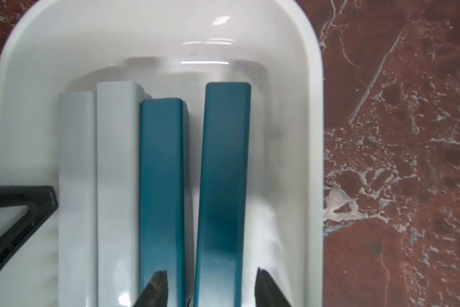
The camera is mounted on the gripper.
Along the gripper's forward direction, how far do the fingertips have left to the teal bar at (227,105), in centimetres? approx. 6.7 cm
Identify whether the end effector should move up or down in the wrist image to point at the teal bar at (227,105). up
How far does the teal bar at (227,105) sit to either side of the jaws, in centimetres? 0.9 cm right
